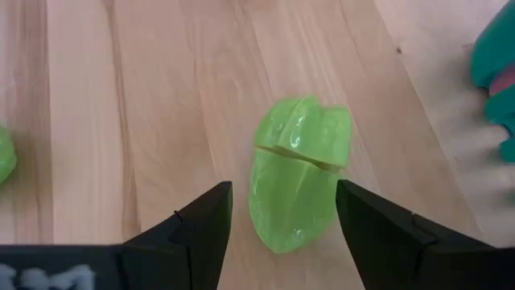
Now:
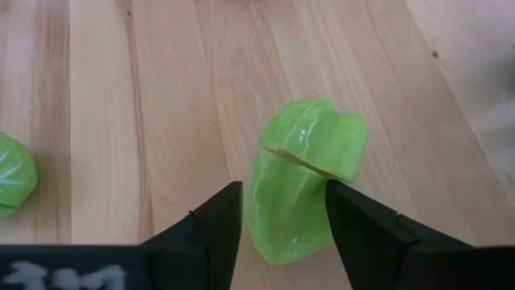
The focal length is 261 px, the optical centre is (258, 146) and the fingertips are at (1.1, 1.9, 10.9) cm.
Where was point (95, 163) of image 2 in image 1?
[77, 147]
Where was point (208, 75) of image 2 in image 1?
[190, 62]
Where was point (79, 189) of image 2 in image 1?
[60, 172]
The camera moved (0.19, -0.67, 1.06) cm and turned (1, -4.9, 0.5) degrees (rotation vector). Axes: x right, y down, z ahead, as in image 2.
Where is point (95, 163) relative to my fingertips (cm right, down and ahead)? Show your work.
In image 1: (77, 147)
Lens distortion: small
With the camera's turn undone = (77, 147) rotated by (-1, 4.9, -0.5) degrees = (108, 153)
Shift in x = 108 - 95 = 13 px
Pixels from centre = 108 - 258 = -150 px
Depth = (focal length * move right - pixels from centre * move ahead) / shift = (261 * 0.19 - (-150) * 1.06) / 13 = (49.59 - (-159)) / 13 = 208.59 / 13 = 16.0 cm
Right of the camera ~ -10.1 cm
Down from the camera ~ 1.1 cm
From the fingertips = (right, down, depth) - fingertips = (-10.1, 1.1, 16.0) - (1.1, 1.9, 10.9) = (-11.2, -0.8, 5.1) cm
If I closed now, would that point be between the fingertips? no
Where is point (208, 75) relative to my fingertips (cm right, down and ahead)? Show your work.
In image 1: (190, 62)
Lens distortion: small
With the camera's turn undone = (190, 62) rotated by (-1, 4.9, -0.5) degrees = (213, 69)
Shift in y = 69 - 75 = -6 px, too small to triangulate
Depth ~ 16.9 cm
Right of the camera = (x - centre x) * depth / focal length = (208 - 258) * 16.9 / 261 = -3.2 cm
Down from the camera = (y - centre y) * depth / focal length = (75 - 146) * 16.9 / 261 = -4.6 cm
From the fingertips = (right, down, depth) - fingertips = (-3.2, -4.6, 16.9) - (1.1, 1.9, 10.9) = (-4.3, -6.5, 6.0) cm
If I closed now, would that point be between the fingertips? no
